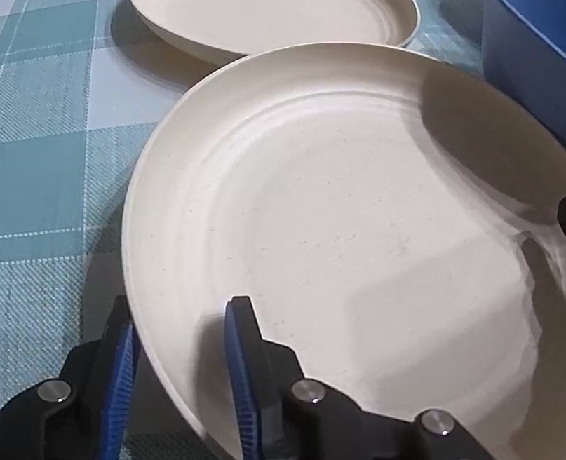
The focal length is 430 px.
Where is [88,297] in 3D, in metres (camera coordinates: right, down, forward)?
(-0.079, 0.029, 0.163)

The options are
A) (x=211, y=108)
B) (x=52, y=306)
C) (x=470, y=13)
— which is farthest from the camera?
(x=470, y=13)

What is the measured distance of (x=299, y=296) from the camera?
6.67 inches

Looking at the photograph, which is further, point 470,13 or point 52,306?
point 470,13

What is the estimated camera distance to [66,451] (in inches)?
2.43

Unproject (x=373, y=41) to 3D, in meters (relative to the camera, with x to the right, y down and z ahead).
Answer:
(0.073, -0.136, 0.292)

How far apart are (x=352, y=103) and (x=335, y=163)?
4.1 cm

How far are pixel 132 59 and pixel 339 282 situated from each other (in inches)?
7.72

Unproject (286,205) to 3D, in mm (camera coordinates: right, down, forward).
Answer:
(2, -11, 188)

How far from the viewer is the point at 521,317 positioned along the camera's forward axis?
0.573 feet

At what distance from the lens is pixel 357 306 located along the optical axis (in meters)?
0.173

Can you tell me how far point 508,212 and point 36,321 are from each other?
0.766 ft

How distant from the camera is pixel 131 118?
8.78 inches

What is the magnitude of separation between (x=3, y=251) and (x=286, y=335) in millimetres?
132

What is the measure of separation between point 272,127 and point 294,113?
0.016 metres

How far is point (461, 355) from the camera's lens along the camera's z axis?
16.4cm

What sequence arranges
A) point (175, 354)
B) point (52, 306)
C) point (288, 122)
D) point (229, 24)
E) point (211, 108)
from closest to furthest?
point (175, 354) < point (52, 306) < point (211, 108) < point (288, 122) < point (229, 24)

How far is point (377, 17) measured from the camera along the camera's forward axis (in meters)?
0.317

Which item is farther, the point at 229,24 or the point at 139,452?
the point at 229,24

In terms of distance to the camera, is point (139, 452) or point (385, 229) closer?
point (139, 452)

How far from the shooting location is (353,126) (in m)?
0.219

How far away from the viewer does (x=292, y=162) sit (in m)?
0.200
